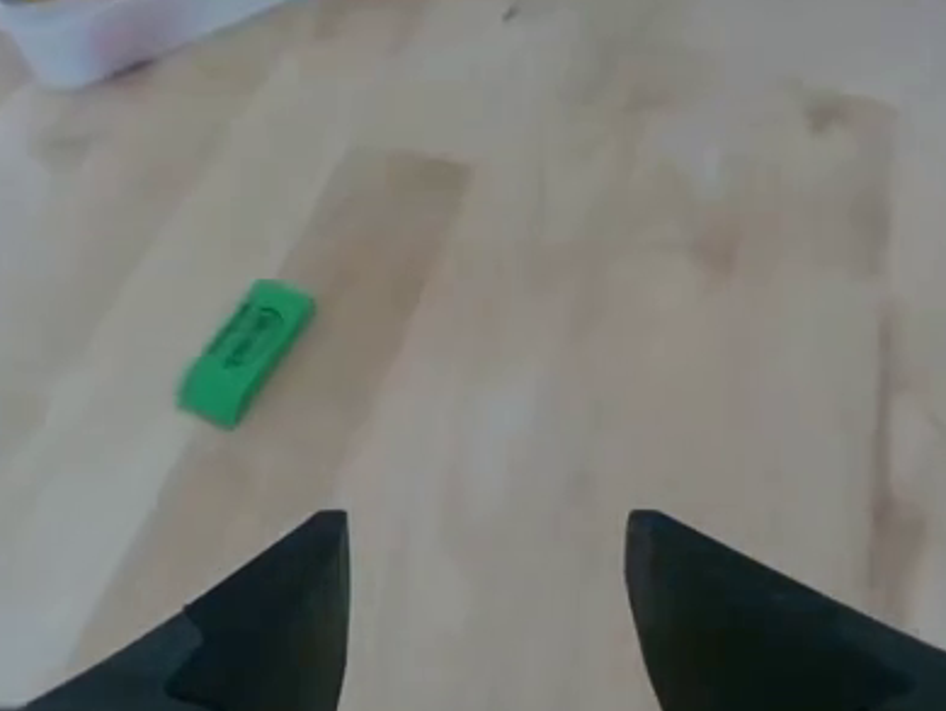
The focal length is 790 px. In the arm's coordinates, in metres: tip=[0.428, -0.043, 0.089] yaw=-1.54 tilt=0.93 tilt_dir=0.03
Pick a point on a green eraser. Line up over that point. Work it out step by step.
Green eraser: pixel (246, 353)
Going straight down, the gripper lands at: (462, 705)
Error right in the image ≈ -0.062 m
Error up in the image ≈ 0.099 m
Image right, in the arm's axes = (cos(yaw), sin(yaw)) = (cos(-1.54), sin(-1.54)) = (0.031, -1.000)
Image up, in the arm's axes = (-sin(yaw), cos(yaw)) = (1.000, 0.031)
Move = error right × image right + error up × image up = -0.062 × (0.031, -1.000) + 0.099 × (1.000, 0.031) = (0.097, 0.065) m
New position = tip + move = (0.428, -0.043) + (0.097, 0.065) = (0.525, 0.022) m
Distance to move = √(0.097² + 0.065²) = 0.117 m
Already lined up (within 0.02 m)? 0.117 ≥ 0.02, so no
